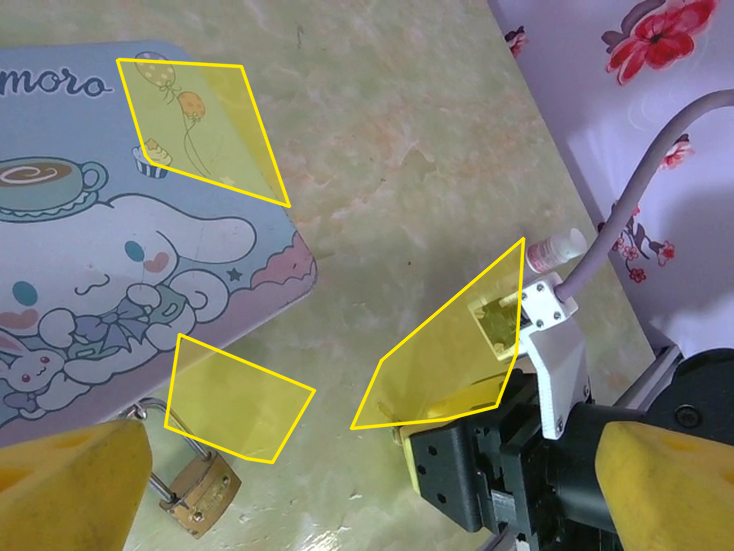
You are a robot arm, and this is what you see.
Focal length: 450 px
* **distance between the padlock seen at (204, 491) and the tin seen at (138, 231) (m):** 0.117
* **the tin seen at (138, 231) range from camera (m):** 0.163
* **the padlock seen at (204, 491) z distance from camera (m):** 0.197
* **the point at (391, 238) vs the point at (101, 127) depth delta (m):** 0.181
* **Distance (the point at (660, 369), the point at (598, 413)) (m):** 0.425
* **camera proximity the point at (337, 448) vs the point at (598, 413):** point at (598, 413)
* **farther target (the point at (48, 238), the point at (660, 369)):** point at (660, 369)
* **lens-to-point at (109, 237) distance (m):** 0.156
